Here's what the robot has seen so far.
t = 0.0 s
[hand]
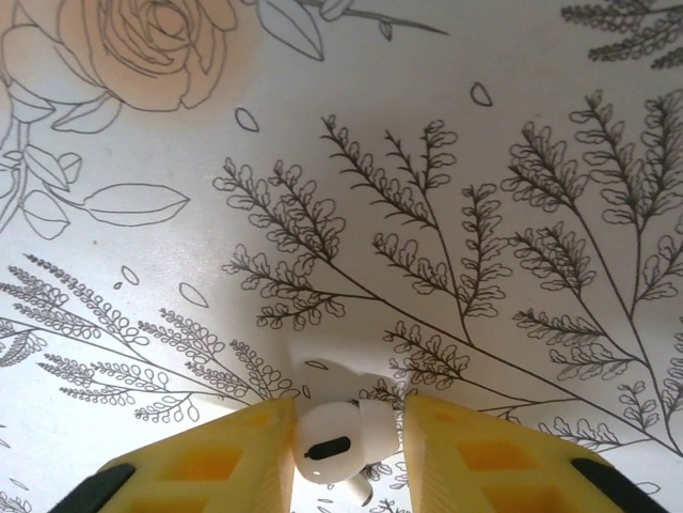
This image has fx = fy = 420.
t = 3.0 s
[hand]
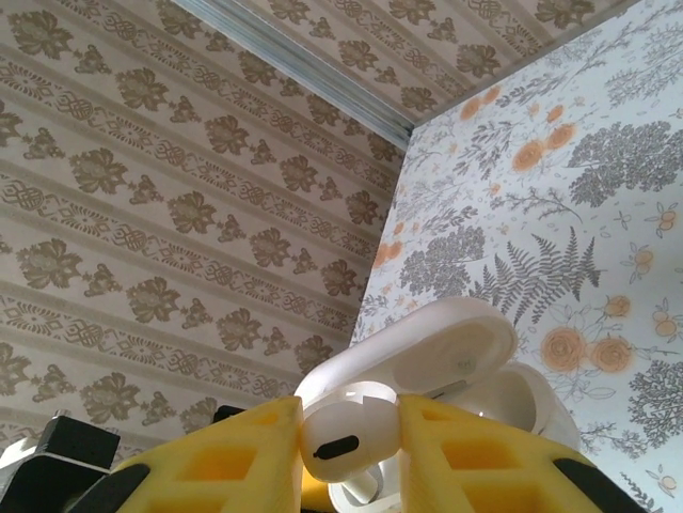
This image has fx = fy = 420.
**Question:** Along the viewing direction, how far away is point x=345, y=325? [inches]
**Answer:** about 29.5 inches

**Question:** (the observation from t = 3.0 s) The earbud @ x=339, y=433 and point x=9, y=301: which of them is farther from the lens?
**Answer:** point x=9, y=301

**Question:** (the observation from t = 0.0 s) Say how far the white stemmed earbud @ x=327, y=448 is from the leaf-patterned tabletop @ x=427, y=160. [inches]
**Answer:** about 2.3 inches

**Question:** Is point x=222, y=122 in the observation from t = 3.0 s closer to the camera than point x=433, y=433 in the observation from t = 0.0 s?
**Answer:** nope

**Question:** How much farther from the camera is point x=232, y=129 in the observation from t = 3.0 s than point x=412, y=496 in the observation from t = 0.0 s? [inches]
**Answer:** 23.5 inches

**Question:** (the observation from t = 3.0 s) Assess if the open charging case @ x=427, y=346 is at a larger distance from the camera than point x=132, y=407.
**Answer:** nope

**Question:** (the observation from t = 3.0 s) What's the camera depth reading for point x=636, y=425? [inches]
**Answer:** about 11.5 inches

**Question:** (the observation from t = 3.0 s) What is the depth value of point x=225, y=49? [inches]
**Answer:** about 27.2 inches

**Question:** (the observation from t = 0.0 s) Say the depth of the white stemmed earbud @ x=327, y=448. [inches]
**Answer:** about 3.2 inches

